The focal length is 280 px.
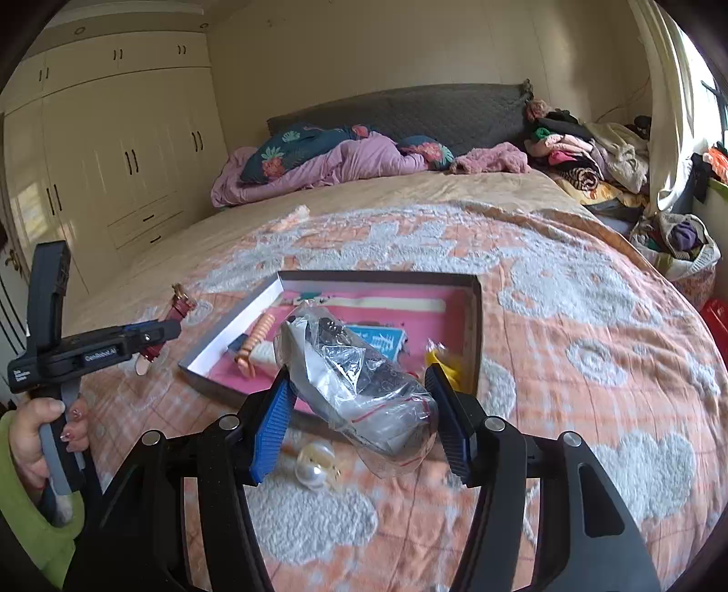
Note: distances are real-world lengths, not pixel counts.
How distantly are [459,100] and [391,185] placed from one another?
3.604ft

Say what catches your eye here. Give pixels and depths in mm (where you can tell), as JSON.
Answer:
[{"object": "box", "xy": [478, 328], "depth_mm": 259}, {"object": "orange twisted band", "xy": [255, 342]}, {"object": "watch", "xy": [175, 305], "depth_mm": 222}, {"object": "clear plastic bag", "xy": [359, 378]}]

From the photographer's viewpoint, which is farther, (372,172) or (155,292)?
(372,172)

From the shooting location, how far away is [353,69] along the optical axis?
1725 millimetres

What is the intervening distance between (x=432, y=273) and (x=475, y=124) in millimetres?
1801

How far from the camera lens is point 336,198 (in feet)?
3.604

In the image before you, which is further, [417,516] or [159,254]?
[159,254]

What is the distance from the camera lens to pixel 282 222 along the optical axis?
796mm

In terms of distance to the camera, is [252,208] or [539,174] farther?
[252,208]

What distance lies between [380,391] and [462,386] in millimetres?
148

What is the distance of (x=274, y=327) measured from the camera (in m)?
0.364

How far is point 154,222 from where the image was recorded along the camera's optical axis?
6.052 ft

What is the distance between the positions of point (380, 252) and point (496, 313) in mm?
261

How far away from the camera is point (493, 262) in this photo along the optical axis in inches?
16.65

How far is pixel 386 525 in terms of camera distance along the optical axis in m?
0.147

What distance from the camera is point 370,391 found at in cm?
9.8

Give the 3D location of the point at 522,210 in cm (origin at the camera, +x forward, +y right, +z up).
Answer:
(64.5, 43.9, 24.0)

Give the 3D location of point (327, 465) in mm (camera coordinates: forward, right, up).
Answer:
(168, -24, -115)
